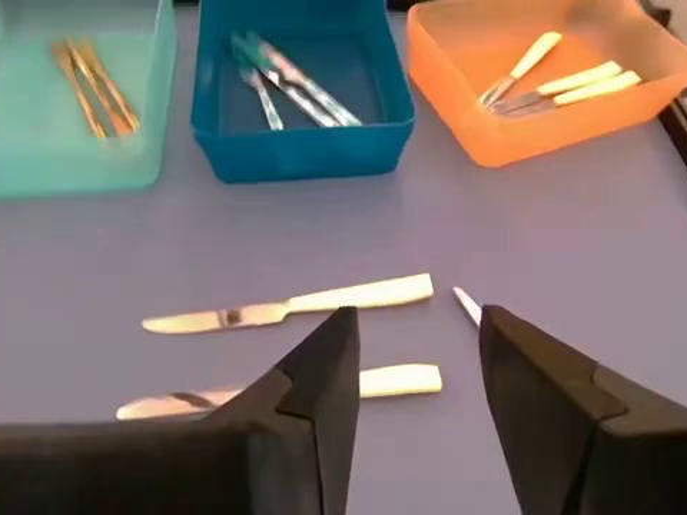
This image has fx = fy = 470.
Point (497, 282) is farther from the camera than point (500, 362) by 28.6 cm.
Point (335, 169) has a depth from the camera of 41.9 cm.
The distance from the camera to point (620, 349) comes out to 34.4 cm.
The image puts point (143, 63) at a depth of 50.9 cm.
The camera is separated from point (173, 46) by 51.6 cm.
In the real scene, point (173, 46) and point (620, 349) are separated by 52.6 cm, point to point.
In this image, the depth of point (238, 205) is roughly 41.2 cm.
